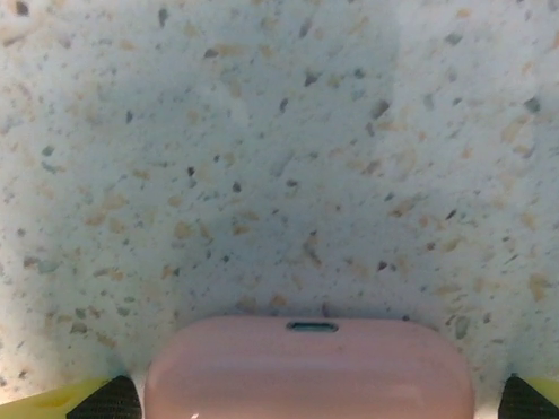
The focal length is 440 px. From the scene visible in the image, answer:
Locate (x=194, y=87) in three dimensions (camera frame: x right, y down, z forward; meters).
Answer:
(-0.014, -0.020, 0.075)

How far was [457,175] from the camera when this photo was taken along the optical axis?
7.6cm

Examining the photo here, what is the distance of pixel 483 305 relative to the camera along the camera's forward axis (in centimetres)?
8.3

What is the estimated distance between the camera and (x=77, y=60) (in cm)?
7.5

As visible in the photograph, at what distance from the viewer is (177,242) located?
8.3cm

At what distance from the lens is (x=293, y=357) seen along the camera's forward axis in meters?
0.07

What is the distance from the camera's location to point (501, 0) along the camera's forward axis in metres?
0.07

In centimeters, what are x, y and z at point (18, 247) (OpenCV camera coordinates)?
(-4.9, 0.7, 8.5)

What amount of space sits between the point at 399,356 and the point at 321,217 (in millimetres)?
28

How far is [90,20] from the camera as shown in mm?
73

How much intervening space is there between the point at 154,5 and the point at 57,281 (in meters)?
0.05

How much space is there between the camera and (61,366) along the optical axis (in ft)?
0.30

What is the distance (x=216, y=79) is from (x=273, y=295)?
0.04 m

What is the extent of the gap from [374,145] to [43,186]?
5.9cm

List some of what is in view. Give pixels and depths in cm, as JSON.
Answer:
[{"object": "pink charging case", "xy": [309, 412], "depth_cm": 7.3}]
